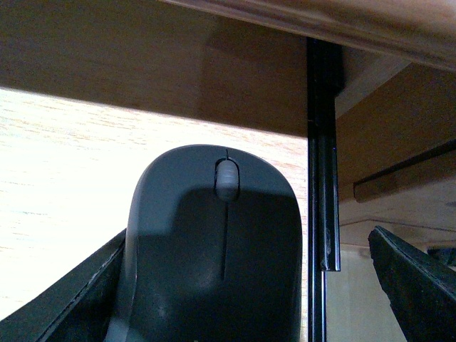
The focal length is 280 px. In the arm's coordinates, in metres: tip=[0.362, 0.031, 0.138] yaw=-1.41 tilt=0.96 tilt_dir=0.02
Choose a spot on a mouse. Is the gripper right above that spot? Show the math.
Mouse: at (214, 263)
Where the gripper would land: (250, 238)
Error right in the image ≈ -0.015 m
Error up in the image ≈ -0.011 m
Image right, in the arm's axes = (cos(yaw), sin(yaw)) = (cos(-1.41), sin(-1.41)) = (0.160, -0.987)
Image up, in the arm's axes = (-sin(yaw), cos(yaw)) = (0.987, 0.160)
Move = error right * image right + error up * image up = -0.015 * (0.160, -0.987) + (-0.011) * (0.987, 0.160) = (-0.013, 0.013) m
Target = tip + move = (0.362, 0.031) + (-0.013, 0.013) = (0.349, 0.044) m
Length of the move = sqrt((-0.013)^2 + 0.013^2) = 0.018 m
Lined up (within 0.02 m)? 0.018 < 0.02, so yes
